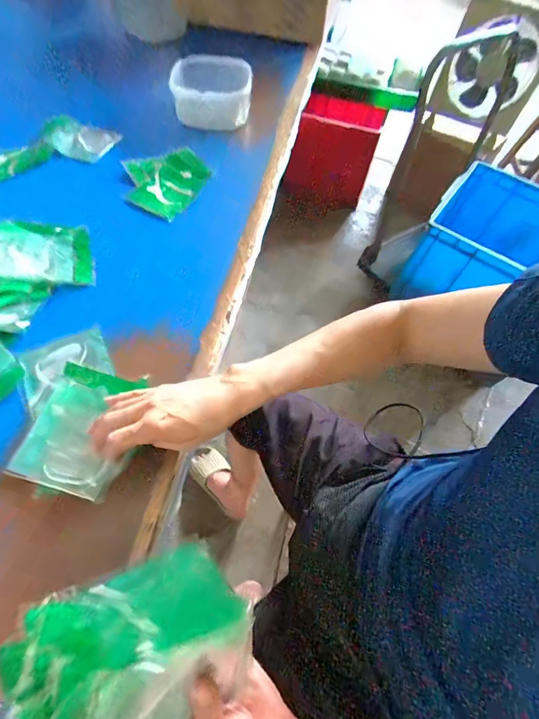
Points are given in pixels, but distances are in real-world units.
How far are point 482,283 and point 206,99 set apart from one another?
90.8 centimetres

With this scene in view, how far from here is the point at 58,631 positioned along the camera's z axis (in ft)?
0.769

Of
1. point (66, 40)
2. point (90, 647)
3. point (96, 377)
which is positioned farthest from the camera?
point (66, 40)

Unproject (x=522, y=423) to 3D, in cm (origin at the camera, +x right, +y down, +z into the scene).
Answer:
(24.9, 6.3, 33.8)

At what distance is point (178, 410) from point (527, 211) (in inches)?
48.73

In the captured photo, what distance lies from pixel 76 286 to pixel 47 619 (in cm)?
40.6

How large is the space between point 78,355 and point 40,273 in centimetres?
14.1

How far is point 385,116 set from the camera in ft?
5.448

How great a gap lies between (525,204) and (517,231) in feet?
0.247

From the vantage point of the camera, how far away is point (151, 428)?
33.2cm

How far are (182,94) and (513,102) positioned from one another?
4.317 ft

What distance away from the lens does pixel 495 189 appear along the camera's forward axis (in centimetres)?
105.8

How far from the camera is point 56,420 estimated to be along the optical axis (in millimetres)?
387

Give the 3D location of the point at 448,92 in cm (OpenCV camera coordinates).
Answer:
(65.4, -97.7, 125.5)

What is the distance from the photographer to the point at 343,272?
1969mm

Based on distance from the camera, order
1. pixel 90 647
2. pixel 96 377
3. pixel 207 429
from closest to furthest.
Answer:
pixel 90 647, pixel 207 429, pixel 96 377

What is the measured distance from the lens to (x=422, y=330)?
0.407 metres

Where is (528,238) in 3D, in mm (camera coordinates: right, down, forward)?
(808, -379, 1070)

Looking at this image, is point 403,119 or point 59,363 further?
point 403,119

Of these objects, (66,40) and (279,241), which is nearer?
(66,40)

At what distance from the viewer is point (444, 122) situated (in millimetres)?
1505

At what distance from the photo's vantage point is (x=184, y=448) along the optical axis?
0.367 m
